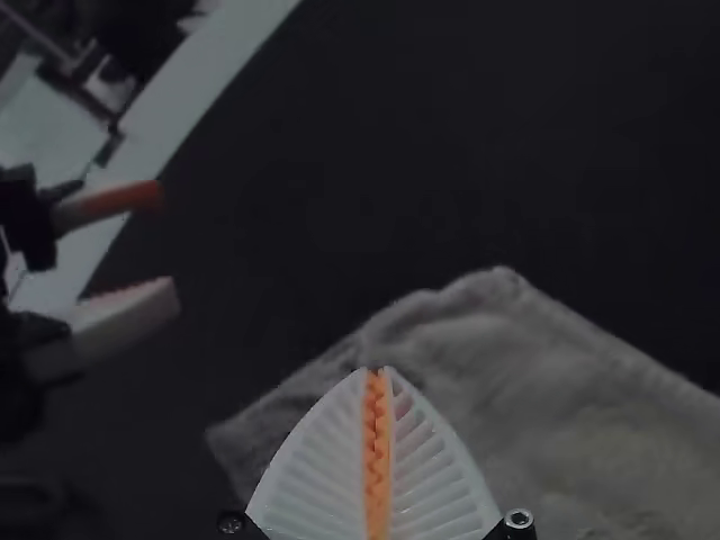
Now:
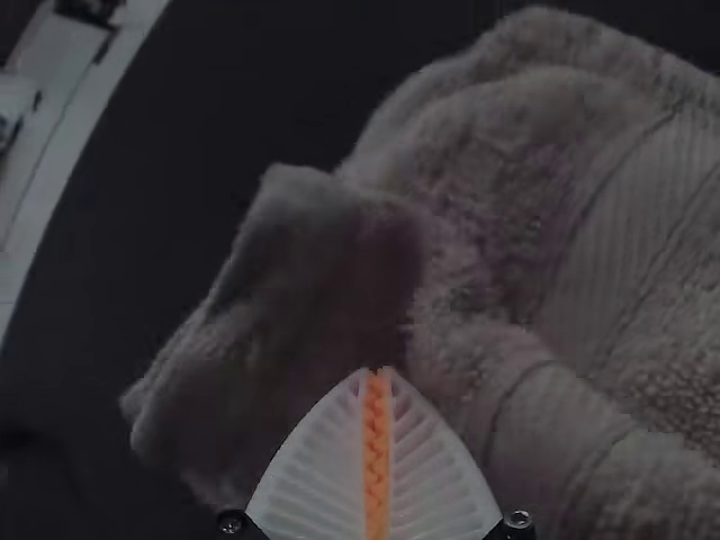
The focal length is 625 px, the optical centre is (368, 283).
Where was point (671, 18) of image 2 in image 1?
[559, 252]
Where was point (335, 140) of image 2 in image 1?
[326, 306]
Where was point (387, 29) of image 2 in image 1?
[365, 223]
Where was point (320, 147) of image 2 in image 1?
[314, 309]
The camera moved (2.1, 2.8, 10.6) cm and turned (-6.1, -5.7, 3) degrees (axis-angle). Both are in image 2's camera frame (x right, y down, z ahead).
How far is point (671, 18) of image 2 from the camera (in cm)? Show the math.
Same point in image 1: (559, 252)
Lens distortion: too large to triangulate
Depth by eye ≈ 13.4 cm
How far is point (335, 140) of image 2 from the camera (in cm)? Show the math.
Same point in image 1: (326, 306)
Lens distortion: small
Corrected for the turn = (326, 306) rotated by (6.1, 5.7, -3) degrees = (388, 240)
Disparity in y = 240 - 140 = 100 px
Pixels from centre = 240 - 283 = -43 px
Depth = (focal length · move down - pixels from centre · move ahead) / disparity = (625 · 2.8 - (-43) · 10.6) / 100 = (1750 - (-455.8)) / 100 = 2205.8 / 100 = 22.1 cm
